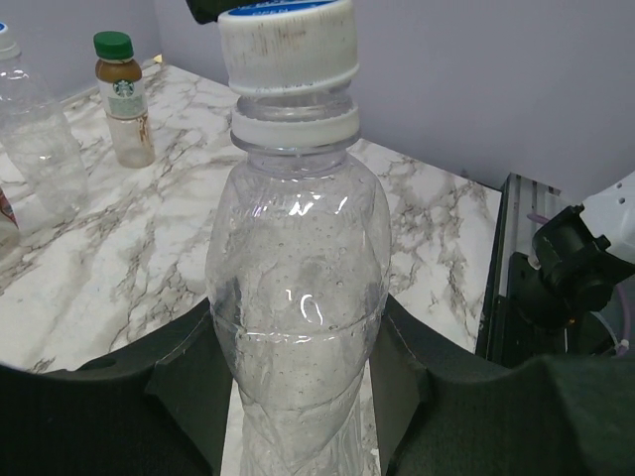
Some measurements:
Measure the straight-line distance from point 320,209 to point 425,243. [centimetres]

48.5 centimeters

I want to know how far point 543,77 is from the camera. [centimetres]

58.6 centimeters

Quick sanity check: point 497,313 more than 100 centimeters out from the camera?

no

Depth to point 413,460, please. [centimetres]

7.2 centimeters

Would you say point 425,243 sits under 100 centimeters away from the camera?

yes

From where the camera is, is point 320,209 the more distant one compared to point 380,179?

no

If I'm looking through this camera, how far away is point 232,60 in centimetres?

7.9 centimeters

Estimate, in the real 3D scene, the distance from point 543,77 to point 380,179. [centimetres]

28.8 centimeters

